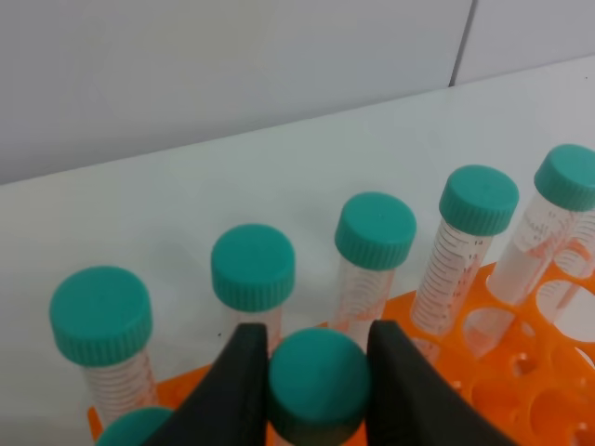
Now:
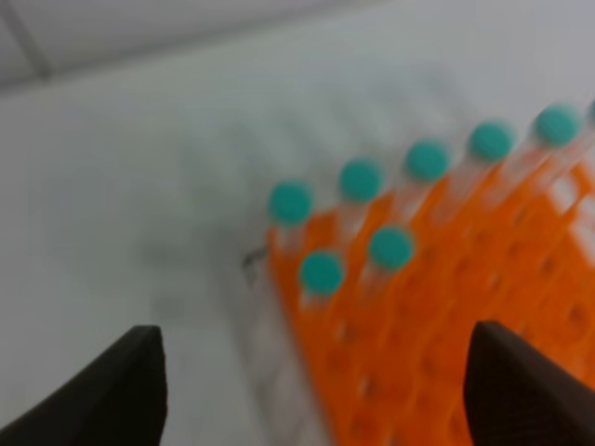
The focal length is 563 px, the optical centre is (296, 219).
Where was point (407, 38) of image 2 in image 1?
[333, 121]
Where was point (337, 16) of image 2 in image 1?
[250, 92]
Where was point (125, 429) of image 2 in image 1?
on the gripper
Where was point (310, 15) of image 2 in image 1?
[216, 88]
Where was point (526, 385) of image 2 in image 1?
on the gripper
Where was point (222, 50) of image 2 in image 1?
[104, 123]
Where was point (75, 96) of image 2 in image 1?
out of view
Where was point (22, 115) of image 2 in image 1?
out of view
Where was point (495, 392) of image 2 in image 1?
on the gripper
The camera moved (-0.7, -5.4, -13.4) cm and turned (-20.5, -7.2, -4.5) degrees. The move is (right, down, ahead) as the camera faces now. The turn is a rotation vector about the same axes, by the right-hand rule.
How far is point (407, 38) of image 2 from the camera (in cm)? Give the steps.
Same point in image 1: (333, 121)
Lens distortion: small
With the camera's turn undone = (333, 121) rotated by (20.5, 7.2, 4.5) degrees = (434, -108)
Parallax in y = -108 − 38 = -146 px
Pixels from centre = -108 − 219 = -327 px
Depth = (focal length × move down − pixels from centre × move ahead) / parallax = (563 × (-5.4) − (-327) × (-13.4)) / (-146) = (-3040.2 − 4381.8) / (-146) = -7422 / (-146) = 50.8 cm
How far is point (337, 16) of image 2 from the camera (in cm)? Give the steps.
Same point in image 1: (250, 92)
Lens distortion: small
With the camera's turn undone = (250, 92) rotated by (20.5, 7.2, 4.5) degrees = (341, -150)
Parallax in y = -150 − 16 = -166 px
Pixels from centre = -150 − 219 = -369 px
Depth = (focal length × move down − pixels from centre × move ahead) / parallax = (563 × (-5.4) − (-369) × (-13.4)) / (-166) = (-3040.2 − 4944.6) / (-166) = -7984.8 / (-166) = 48.1 cm
